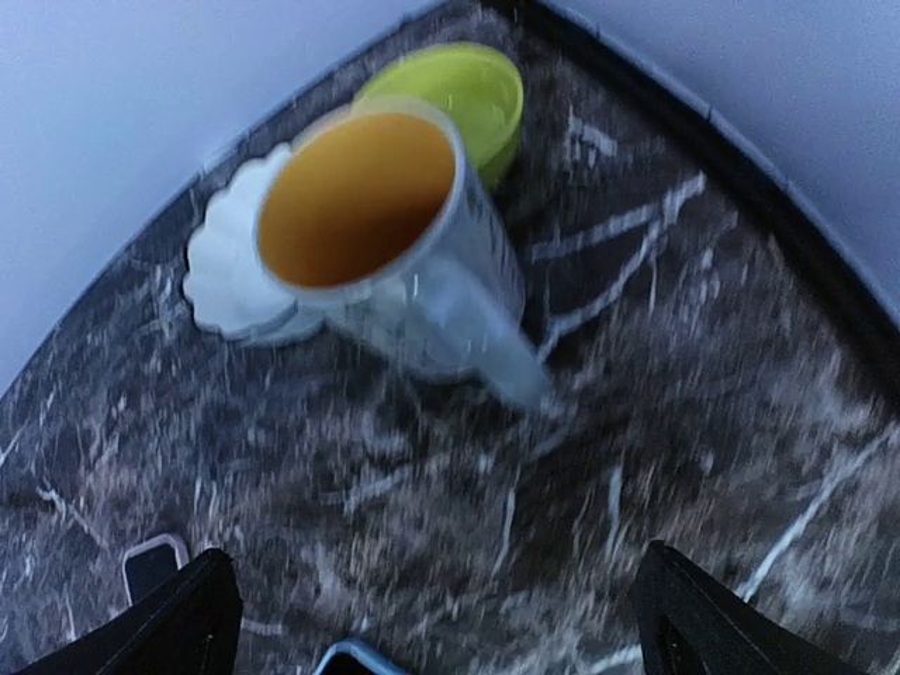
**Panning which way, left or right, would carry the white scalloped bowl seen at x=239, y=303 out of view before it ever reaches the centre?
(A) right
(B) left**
(A)

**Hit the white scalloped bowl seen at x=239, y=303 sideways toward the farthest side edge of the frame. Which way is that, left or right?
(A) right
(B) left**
(A)

